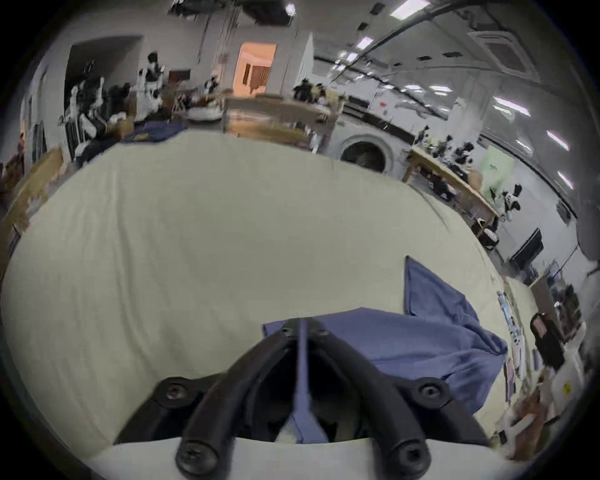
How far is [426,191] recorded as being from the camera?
10.222 ft

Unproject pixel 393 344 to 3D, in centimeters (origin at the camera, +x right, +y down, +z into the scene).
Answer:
(11.1, 12.5, 17.1)

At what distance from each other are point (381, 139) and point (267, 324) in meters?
1.274

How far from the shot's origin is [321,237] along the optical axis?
1.126 ft

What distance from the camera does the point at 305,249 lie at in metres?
0.312

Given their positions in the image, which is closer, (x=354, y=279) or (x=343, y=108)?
(x=354, y=279)

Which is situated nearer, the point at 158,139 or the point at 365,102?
the point at 158,139

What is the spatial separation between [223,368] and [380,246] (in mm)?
371

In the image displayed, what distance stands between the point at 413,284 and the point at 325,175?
0.425m

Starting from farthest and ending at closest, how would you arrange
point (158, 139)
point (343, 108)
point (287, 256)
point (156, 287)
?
point (343, 108) > point (158, 139) > point (287, 256) > point (156, 287)

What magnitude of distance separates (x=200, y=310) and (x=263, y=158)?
0.506 m

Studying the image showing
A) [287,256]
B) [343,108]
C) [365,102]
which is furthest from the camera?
[365,102]

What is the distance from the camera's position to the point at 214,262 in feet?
0.797

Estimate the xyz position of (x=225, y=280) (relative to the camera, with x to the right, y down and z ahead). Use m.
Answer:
(-0.104, 0.056, 0.230)

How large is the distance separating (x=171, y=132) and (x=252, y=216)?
0.637 meters

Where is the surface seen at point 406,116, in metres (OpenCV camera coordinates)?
(4.339, -5.056, 5.254)

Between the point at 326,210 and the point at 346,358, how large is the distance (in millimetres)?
372

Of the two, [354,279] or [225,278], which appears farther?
[354,279]

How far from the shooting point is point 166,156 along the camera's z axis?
0.419m

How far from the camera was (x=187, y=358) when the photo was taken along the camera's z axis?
14.7 centimetres

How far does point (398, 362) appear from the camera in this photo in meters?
0.160

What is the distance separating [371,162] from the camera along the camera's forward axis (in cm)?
118.3

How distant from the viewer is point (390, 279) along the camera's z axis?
316 millimetres
